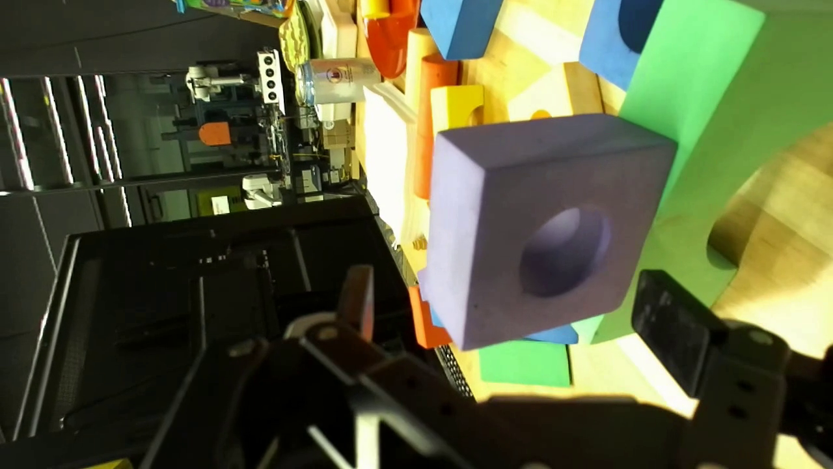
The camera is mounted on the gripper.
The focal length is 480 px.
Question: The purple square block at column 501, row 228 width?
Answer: About 3.3 inches.

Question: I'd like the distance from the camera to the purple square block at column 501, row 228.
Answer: About 5.9 inches.

